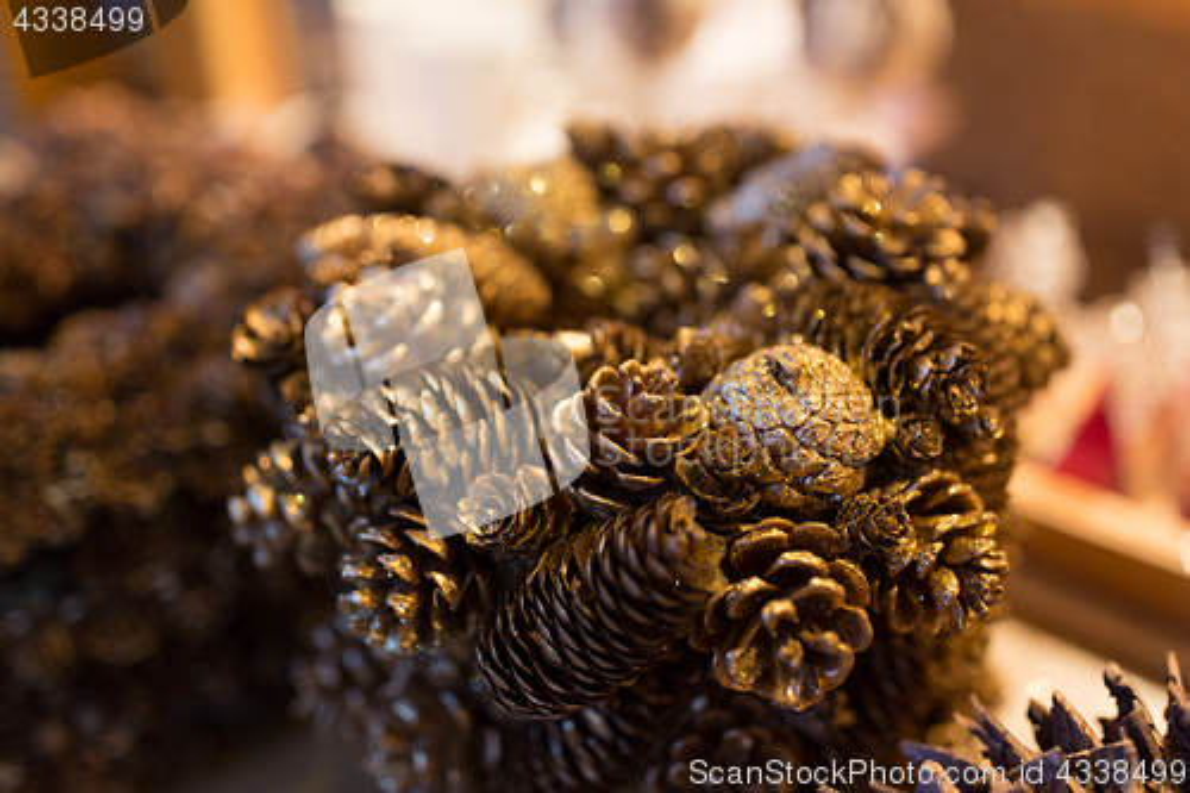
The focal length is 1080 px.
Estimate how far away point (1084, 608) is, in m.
0.39
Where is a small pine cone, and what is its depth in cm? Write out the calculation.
Pixel: (424, 241)
Opposite edges: (308, 236), (550, 291)
Size in pixels = √((550 − 308)² + (291 − 236)²) = 248 px
Physical size ≈ 6.7 cm
Depth = focal length × physical size ÷ size in pixels = 1080 × 6.7 ÷ 248 = 29.2 cm
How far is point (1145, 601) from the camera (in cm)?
38.2
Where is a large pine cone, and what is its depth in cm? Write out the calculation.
Pixel: (881, 344)
Opposite edges: (753, 291), (981, 391)
Size in pixels = √((981 − 753)² + (391 − 291)²) = 249 px
Physical size ≈ 5.7 cm
Depth = focal length × physical size ÷ size in pixels = 1080 × 5.7 ÷ 249 = 24.7 cm
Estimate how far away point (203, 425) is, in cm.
35.3
